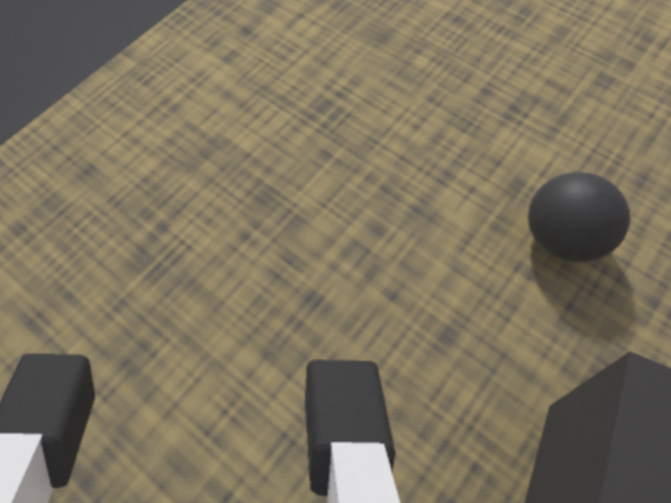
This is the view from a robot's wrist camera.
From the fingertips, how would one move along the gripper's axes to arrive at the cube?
right 92 mm, down 51 mm and forward 28 mm
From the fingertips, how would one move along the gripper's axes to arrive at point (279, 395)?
right 16 mm, down 84 mm and forward 79 mm
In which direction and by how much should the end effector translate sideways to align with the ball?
right 111 mm
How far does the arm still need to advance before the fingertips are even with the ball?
110 mm
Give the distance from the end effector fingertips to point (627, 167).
222 mm
